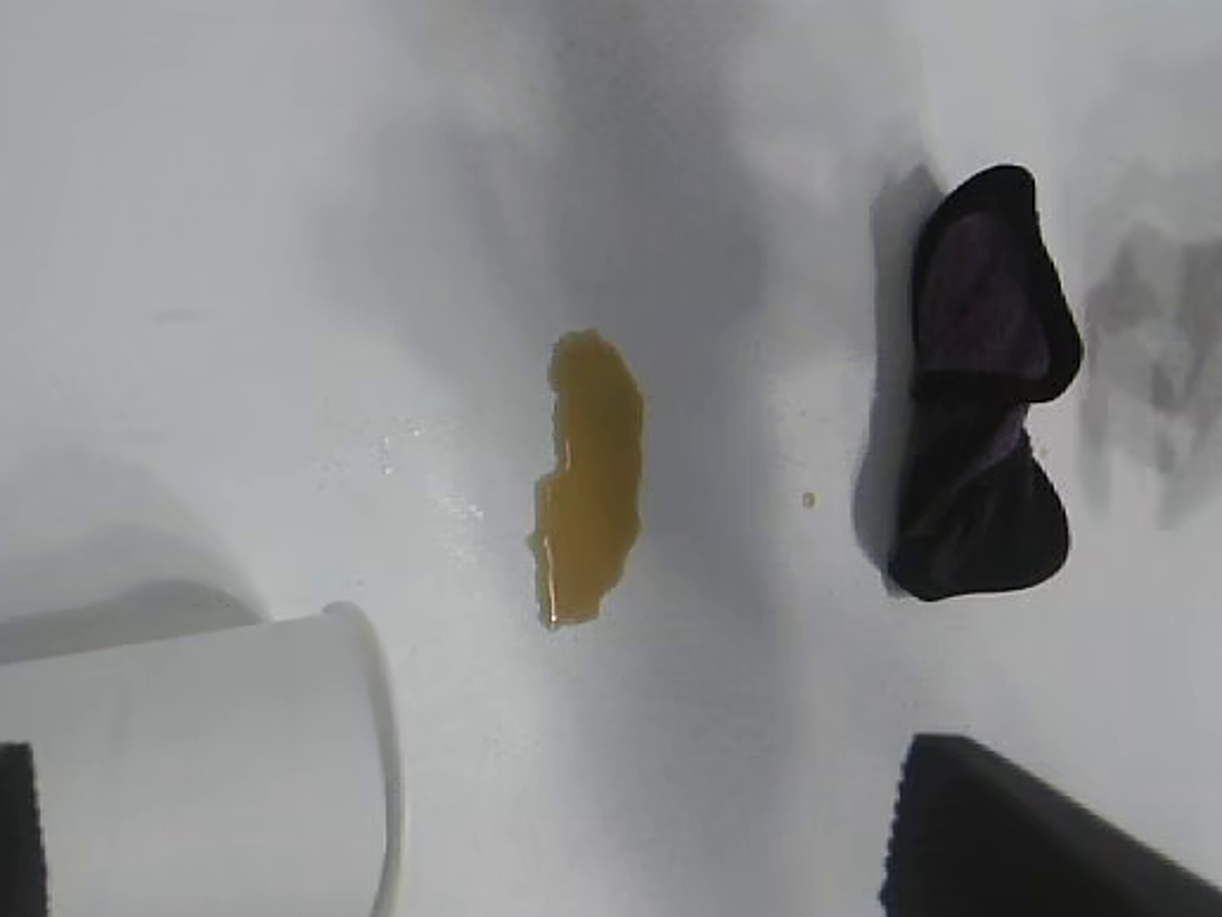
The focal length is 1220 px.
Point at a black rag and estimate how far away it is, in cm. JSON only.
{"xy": [972, 377], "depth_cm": 33.6}
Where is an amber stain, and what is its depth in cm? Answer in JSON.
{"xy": [593, 472], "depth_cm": 31.4}
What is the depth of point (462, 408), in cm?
29.2
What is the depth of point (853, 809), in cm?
37.7
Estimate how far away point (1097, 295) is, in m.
0.42
